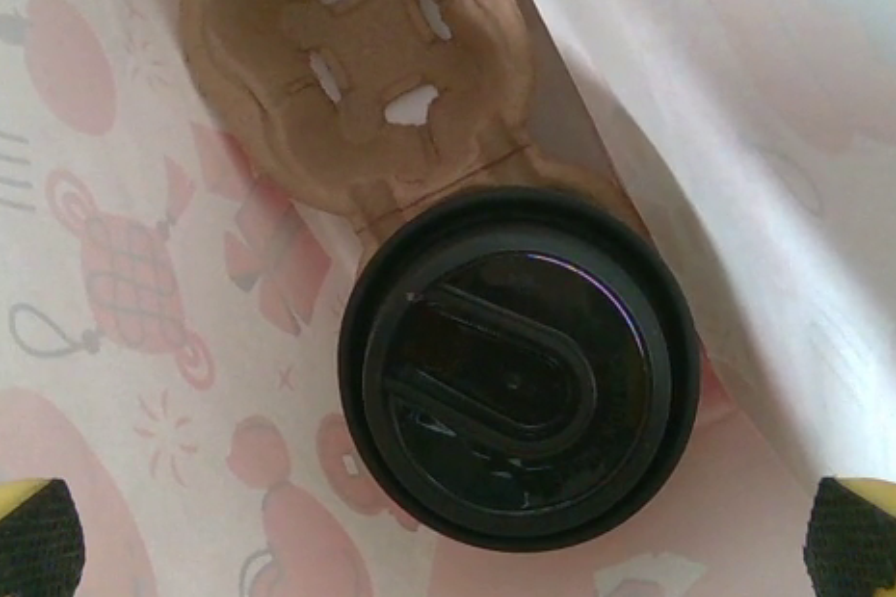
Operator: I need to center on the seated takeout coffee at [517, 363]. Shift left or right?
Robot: My answer: right.
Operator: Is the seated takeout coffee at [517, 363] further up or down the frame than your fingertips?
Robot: The seated takeout coffee at [517, 363] is further up in the frame.
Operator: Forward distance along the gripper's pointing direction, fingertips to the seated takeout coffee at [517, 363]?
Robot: About 0.07m along the axis.
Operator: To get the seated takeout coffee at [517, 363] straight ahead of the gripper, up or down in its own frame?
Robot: It's down in the gripper's frame.
